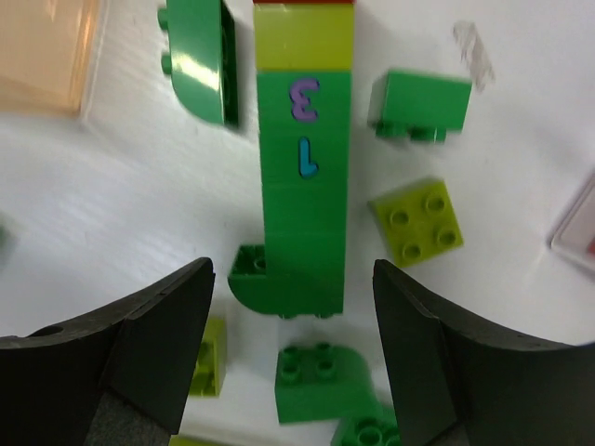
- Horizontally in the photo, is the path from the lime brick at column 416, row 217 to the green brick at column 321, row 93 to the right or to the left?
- left
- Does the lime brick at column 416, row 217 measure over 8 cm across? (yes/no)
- no
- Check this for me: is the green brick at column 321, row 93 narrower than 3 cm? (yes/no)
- yes
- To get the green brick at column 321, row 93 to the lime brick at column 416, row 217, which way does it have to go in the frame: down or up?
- down
